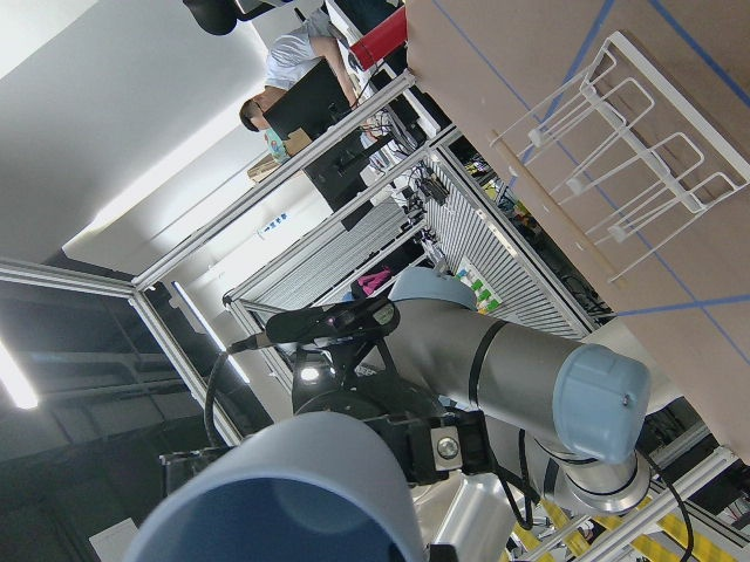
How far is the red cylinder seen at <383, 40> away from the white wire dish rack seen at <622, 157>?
27.0 in.

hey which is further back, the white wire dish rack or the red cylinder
The red cylinder.

